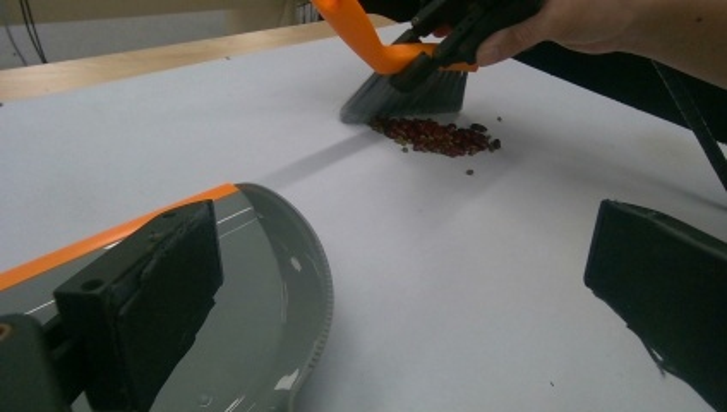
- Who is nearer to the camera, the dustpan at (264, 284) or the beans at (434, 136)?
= dustpan
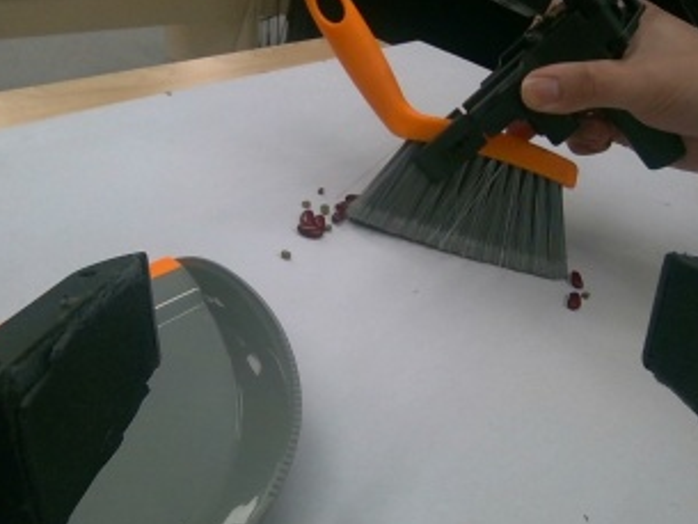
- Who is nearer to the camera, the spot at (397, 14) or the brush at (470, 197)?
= brush at (470, 197)
